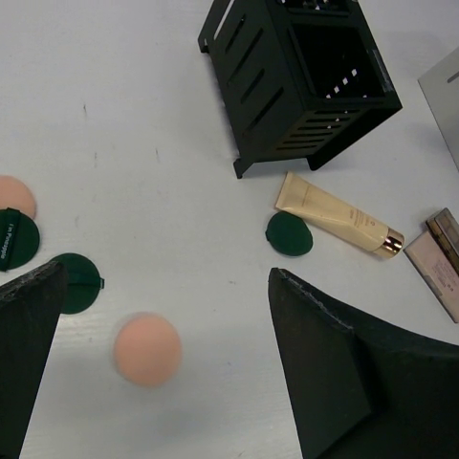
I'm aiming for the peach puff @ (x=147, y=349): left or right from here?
left
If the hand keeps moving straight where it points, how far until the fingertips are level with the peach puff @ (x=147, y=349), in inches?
around 1.9 inches
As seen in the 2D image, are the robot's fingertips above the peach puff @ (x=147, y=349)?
yes
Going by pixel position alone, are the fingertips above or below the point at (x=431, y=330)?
above
